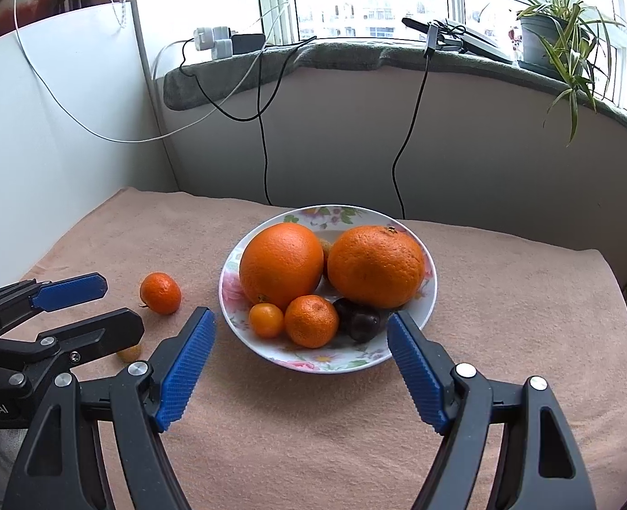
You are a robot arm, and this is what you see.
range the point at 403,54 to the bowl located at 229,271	0.349m
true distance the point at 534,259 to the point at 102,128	0.687m
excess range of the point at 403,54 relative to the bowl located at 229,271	0.059m
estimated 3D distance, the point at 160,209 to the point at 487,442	0.468m
